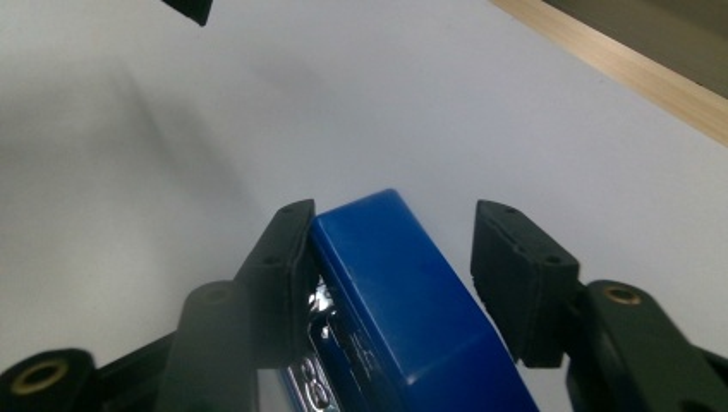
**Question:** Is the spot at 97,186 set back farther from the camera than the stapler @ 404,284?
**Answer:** yep

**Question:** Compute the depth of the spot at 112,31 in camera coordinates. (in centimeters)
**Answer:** 25 cm

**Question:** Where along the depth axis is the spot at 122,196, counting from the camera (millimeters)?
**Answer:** 161 mm

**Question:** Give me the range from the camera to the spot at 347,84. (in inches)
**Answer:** 9 in

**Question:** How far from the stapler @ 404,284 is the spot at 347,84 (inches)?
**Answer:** 7 in

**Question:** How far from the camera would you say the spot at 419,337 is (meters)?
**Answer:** 0.07 m

